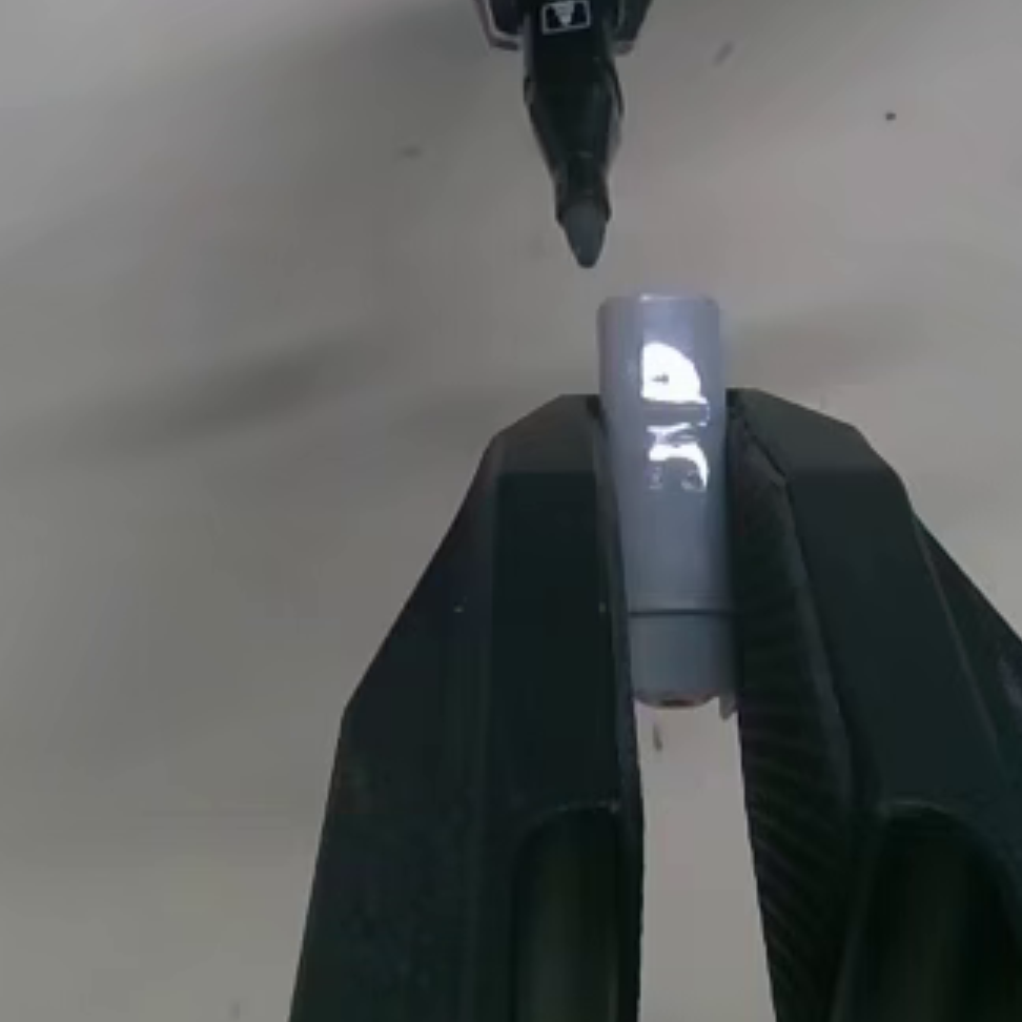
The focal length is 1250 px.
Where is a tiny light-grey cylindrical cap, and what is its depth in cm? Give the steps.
Location: (663, 474)
Edges: (657, 294), (677, 703)
Apparent span = √((677 − 657)² + (703 − 294)²) = 409 px
Actual span ≈ 3.1 cm
Depth = focal length × actual span / apparent span = 1250 × 3.1 / 409 = 9.5 cm
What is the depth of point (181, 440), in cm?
23.5
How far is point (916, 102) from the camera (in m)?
0.234
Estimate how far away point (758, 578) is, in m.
0.079
